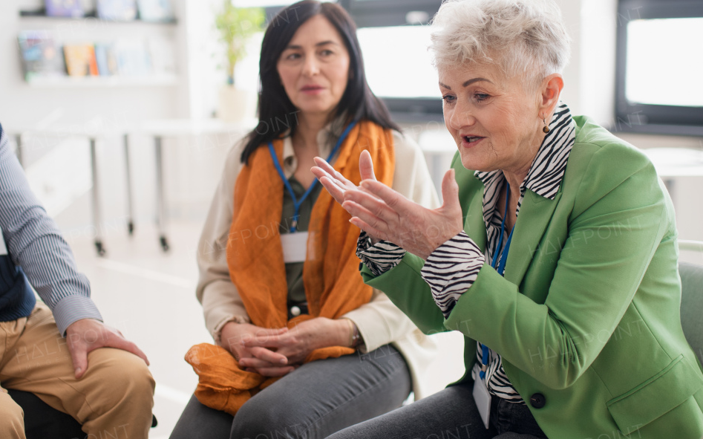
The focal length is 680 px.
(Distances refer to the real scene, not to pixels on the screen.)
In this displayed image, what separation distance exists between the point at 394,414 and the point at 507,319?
40 centimetres

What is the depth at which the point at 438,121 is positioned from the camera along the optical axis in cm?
490

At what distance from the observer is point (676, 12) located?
12.3 ft

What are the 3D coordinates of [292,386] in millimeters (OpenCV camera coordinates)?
(-125, 350, 1443)

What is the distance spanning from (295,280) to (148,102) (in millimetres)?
4550

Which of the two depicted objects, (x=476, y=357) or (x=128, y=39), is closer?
(x=476, y=357)

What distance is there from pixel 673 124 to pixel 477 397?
3160 mm

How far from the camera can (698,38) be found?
3716mm

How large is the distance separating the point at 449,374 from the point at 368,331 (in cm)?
147

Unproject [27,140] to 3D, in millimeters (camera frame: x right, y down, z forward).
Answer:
(-2446, -594, 5138)

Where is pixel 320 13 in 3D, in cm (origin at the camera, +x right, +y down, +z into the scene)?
(-9, -56, 185)

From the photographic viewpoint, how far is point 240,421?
4.52ft

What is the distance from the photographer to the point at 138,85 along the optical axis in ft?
18.9

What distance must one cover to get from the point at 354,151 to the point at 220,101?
363 cm

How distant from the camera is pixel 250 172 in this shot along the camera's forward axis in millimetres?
1833

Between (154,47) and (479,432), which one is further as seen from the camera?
(154,47)

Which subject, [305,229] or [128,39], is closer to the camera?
[305,229]

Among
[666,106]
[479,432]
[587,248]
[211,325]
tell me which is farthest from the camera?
[666,106]

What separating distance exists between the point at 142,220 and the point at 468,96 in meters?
5.12

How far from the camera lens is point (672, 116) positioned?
3.89 metres

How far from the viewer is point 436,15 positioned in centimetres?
128

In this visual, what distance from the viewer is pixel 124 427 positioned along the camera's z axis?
58.1 inches

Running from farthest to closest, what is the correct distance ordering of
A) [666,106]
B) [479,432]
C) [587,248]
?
1. [666,106]
2. [479,432]
3. [587,248]
